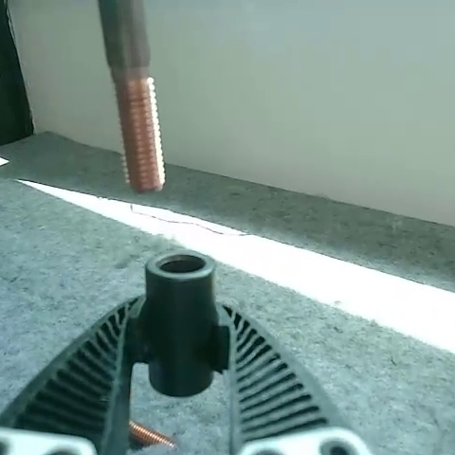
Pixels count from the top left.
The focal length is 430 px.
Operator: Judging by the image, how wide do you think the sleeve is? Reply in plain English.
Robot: The sleeve: about 21 mm.
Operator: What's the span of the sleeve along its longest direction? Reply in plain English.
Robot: I'd say 40 mm.
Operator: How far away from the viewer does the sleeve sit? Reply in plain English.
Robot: 110 mm, roughly.
